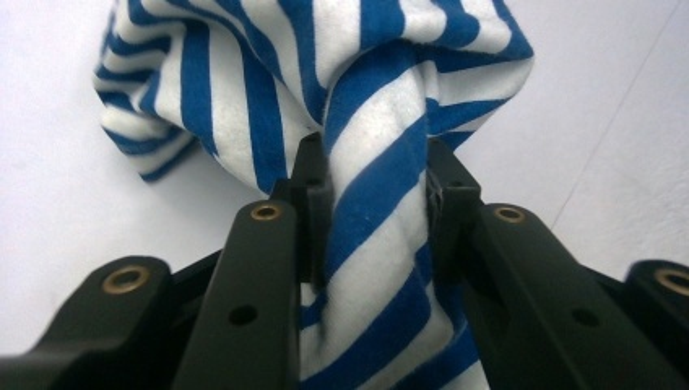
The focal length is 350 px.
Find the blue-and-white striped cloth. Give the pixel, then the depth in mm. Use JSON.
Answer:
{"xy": [382, 202], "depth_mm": 83}

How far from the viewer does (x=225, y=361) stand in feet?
0.15

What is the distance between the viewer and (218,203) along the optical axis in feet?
0.50

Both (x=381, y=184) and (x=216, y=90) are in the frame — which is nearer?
(x=381, y=184)

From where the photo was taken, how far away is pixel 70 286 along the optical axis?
136mm

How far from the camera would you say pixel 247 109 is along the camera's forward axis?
0.11 m

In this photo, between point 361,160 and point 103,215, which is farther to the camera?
point 103,215

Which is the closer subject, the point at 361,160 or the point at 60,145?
the point at 361,160

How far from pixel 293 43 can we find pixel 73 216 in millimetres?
122

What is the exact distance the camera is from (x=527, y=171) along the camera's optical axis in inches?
6.99

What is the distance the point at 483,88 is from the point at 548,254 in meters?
0.06

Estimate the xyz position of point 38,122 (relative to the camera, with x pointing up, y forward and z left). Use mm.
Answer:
(32, 154, 135)

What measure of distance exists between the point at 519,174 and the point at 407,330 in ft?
0.41

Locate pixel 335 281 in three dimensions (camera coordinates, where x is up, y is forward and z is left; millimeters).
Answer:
(-20, 82, 2)

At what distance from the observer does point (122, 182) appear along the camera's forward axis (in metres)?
0.15

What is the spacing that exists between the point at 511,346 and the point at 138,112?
0.451 feet

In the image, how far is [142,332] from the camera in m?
0.05

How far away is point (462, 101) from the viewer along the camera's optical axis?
0.348 feet
